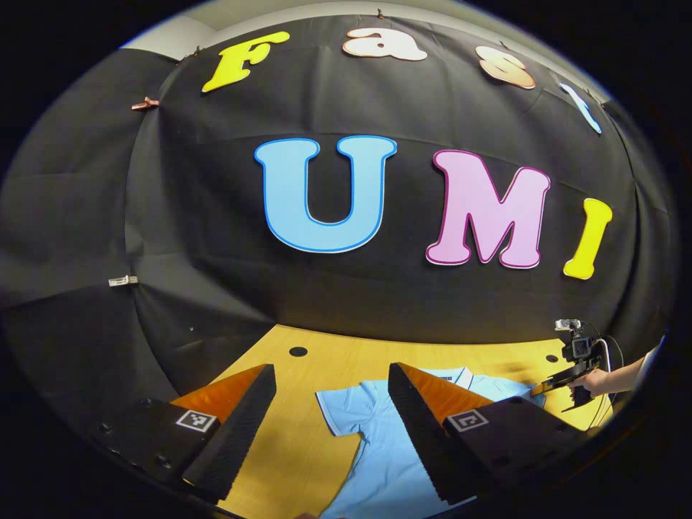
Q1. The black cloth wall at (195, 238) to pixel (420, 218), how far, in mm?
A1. 618 mm

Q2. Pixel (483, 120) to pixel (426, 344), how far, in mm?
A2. 737 mm

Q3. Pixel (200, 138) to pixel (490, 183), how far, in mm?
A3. 778 mm

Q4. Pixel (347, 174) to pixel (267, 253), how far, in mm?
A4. 302 mm

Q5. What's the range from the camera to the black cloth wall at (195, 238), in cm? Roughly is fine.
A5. 58 cm

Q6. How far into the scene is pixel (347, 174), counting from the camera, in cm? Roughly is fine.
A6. 48 cm

